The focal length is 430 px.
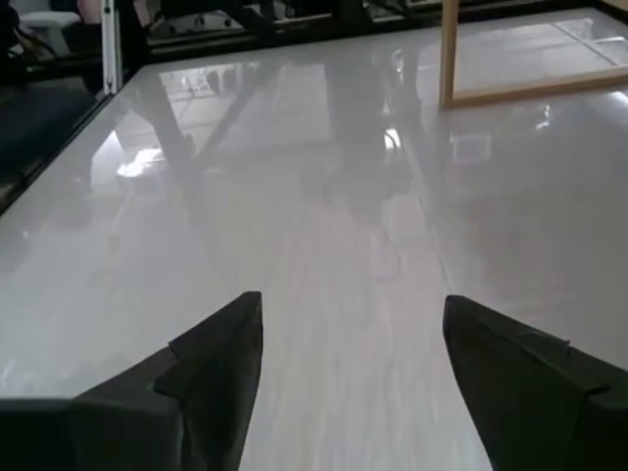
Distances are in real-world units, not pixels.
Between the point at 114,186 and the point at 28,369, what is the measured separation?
20.7 cm

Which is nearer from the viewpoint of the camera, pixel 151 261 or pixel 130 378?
pixel 130 378

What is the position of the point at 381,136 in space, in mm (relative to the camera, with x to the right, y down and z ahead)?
(67, -99, 422)

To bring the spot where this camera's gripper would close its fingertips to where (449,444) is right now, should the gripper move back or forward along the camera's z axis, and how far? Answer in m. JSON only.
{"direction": "forward", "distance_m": 0.084}

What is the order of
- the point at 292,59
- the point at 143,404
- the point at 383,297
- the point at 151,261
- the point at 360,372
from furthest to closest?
the point at 292,59 → the point at 151,261 → the point at 383,297 → the point at 360,372 → the point at 143,404

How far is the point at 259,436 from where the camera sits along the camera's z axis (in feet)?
0.684

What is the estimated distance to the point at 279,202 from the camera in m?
0.360

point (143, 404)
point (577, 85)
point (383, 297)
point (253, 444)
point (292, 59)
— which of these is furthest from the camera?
point (292, 59)

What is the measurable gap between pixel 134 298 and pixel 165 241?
6.1 centimetres

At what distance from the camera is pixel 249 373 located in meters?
0.089

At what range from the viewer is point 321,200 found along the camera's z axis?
0.354 metres

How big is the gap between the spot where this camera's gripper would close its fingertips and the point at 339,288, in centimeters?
16.7

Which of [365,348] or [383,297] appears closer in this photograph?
[365,348]

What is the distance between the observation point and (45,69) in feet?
2.405

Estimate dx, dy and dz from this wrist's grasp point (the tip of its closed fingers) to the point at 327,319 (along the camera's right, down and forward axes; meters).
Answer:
(-0.003, 0.033, 0.149)

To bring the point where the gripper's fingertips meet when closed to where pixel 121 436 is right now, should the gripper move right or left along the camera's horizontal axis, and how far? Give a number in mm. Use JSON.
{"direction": "left", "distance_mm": 31}

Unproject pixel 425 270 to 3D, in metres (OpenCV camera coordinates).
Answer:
(0.074, 0.023, 0.278)

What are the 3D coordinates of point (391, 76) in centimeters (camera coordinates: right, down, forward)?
(9.9, -20.2, 53.7)

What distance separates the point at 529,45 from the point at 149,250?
1.785 ft

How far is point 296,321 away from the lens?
260mm

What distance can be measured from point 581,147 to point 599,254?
0.455 ft

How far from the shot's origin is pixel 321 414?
213 mm

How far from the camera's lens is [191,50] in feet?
2.321

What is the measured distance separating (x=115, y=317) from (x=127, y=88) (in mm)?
481

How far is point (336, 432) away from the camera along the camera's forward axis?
20.4cm

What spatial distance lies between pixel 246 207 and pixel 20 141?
37.0 centimetres

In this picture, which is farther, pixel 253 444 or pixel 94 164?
pixel 94 164
